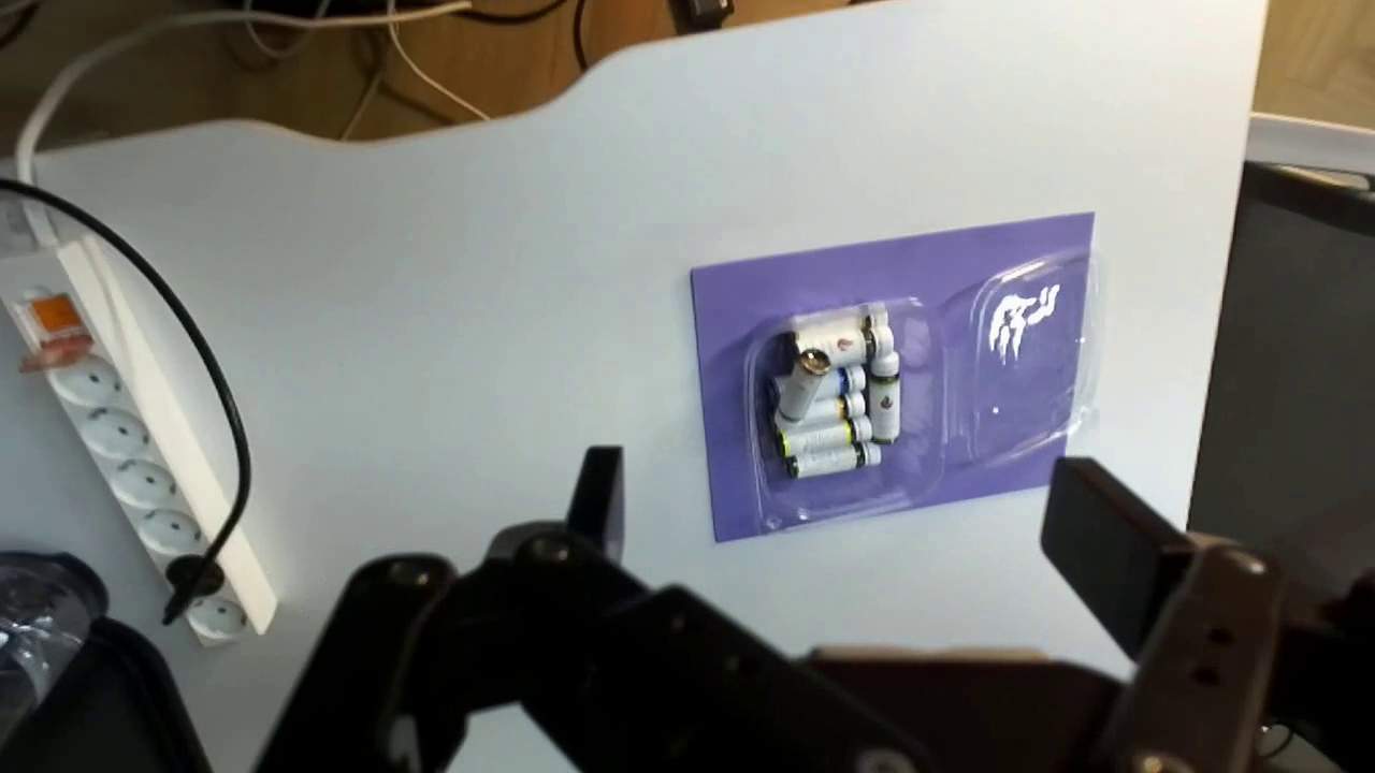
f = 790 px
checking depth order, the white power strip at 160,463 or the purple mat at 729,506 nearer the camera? white power strip
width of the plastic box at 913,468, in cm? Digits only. 33.3
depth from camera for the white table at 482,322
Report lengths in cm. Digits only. 57.9
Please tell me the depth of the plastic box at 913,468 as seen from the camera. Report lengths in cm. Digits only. 69.7
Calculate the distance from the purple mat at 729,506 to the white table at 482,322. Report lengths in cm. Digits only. 26.1
